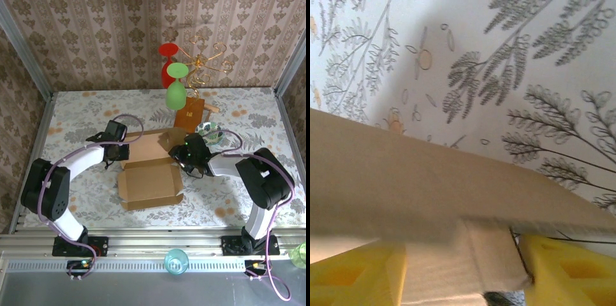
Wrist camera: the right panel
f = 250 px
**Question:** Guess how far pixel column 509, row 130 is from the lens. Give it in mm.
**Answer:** Around 92 mm.

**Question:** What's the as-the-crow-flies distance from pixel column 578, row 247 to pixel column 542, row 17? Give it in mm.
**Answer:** Somewhere around 74 mm.

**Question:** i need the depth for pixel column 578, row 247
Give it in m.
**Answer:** It's roughly 0.084 m from the lens.

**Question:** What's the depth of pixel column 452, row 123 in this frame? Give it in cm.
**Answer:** 11.2 cm or so.

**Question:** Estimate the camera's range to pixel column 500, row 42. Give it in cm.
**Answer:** Roughly 8.6 cm from the viewpoint.

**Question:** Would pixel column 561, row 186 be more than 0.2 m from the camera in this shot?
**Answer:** no

